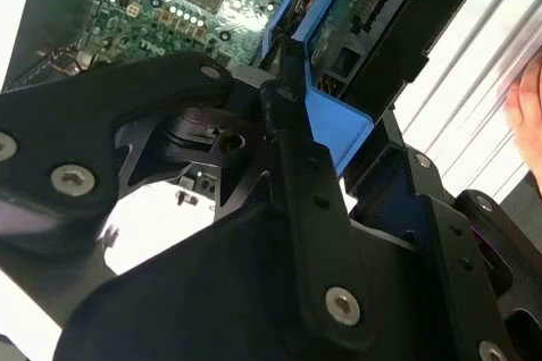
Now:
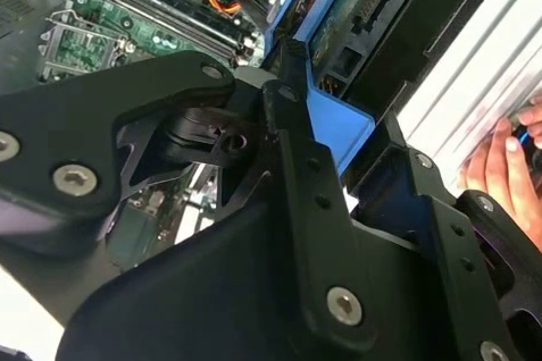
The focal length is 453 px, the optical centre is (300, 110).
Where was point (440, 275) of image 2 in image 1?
on the gripper
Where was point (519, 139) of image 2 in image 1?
out of view
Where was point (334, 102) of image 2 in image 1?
moved
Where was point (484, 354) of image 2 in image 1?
on the gripper
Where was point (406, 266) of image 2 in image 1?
on the gripper
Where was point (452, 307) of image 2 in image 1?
on the gripper
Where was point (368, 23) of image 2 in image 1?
moved
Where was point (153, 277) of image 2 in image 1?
on the gripper
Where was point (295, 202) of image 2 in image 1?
on the gripper
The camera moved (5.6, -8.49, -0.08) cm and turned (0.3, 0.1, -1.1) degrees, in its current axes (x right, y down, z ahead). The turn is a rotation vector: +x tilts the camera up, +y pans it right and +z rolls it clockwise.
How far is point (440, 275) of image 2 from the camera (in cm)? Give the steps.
Match in image 1: it moves with the camera, so can't triangulate
Depth ≈ 7.9 cm
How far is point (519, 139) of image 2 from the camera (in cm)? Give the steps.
Match in image 1: out of view, so can't triangulate
Depth ≈ 46.5 cm
